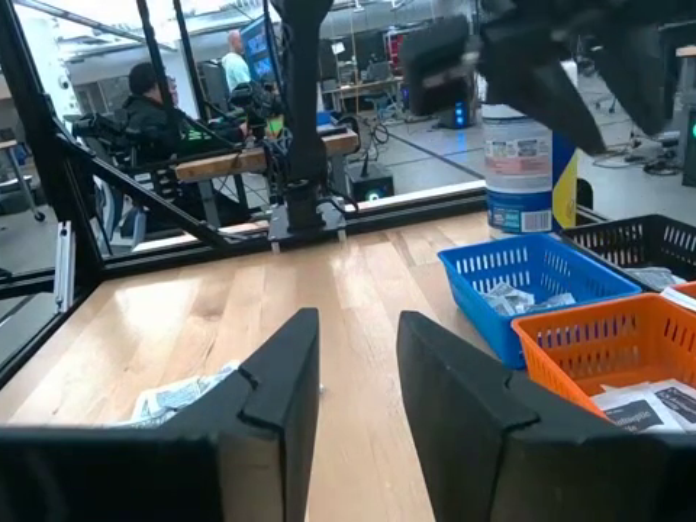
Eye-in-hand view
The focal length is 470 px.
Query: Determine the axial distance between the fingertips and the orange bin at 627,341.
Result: Estimated 0.22 meters.
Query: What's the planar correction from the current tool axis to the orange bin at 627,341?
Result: Move 0.23 meters to the right and 0.13 meters down.
